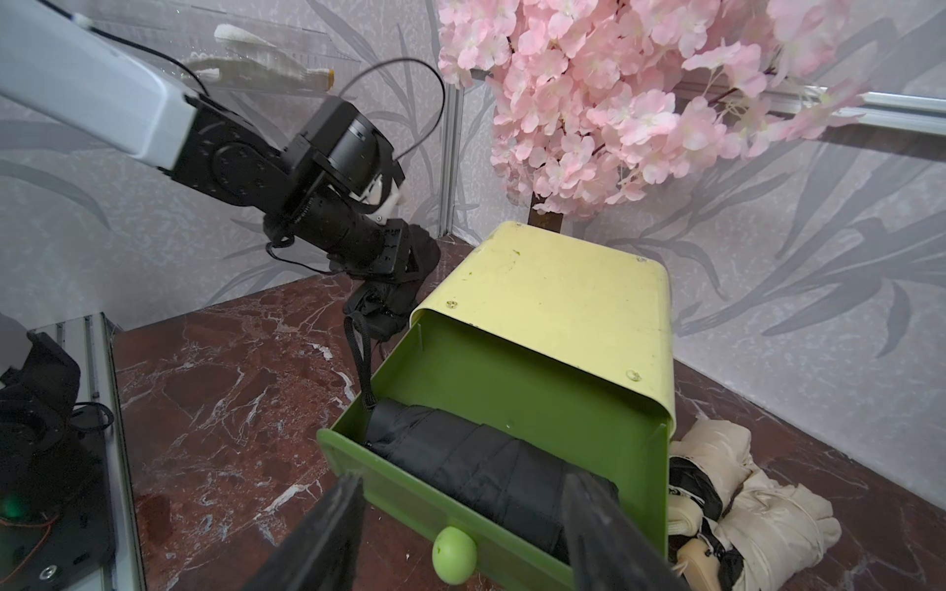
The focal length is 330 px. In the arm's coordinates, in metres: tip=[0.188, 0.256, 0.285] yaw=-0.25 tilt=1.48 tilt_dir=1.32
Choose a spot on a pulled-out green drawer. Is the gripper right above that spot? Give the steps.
Pulled-out green drawer: at (409, 502)
Going straight down, the gripper lands: below the picture
Gap right in the picture: about -0.026 m
Gap up in the picture: about 0.046 m
Picture right, in the arm's axes = (cos(yaw), sin(yaw)) = (cos(-0.25), sin(-0.25)) = (0.969, -0.247)
Picture up, in the arm's axes = (-sin(yaw), cos(yaw)) = (0.247, 0.969)
Move = gap right * picture right + gap up * picture up = -0.026 * (0.969, -0.247) + 0.046 * (0.247, 0.969) = (-0.014, 0.051) m
New position = tip + move = (0.188, 0.256) + (-0.014, 0.051) = (0.174, 0.307) m
Distance to move = sqrt((-0.014)^2 + 0.051^2) = 0.053 m
Lined up (within 0.02 m)? 0.053 >= 0.02, so no
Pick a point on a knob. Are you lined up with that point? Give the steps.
Knob: at (454, 560)
Going straight down, the gripper lands: below the picture
Gap right in the picture: about -0.001 m
Gap up in the picture: about 0.023 m
Picture right, in the arm's axes = (cos(yaw), sin(yaw)) = (cos(-0.25), sin(-0.25)) = (0.969, -0.247)
Picture up, in the arm's axes = (-sin(yaw), cos(yaw)) = (0.247, 0.969)
Move = gap right * picture right + gap up * picture up = -0.001 * (0.969, -0.247) + 0.023 * (0.247, 0.969) = (0.005, 0.023) m
New position = tip + move = (0.188, 0.256) + (0.005, 0.023) = (0.193, 0.279) m
Distance to move = sqrt(0.005^2 + 0.023^2) = 0.024 m
Lined up (within 0.02 m)? 0.024 >= 0.02, so no
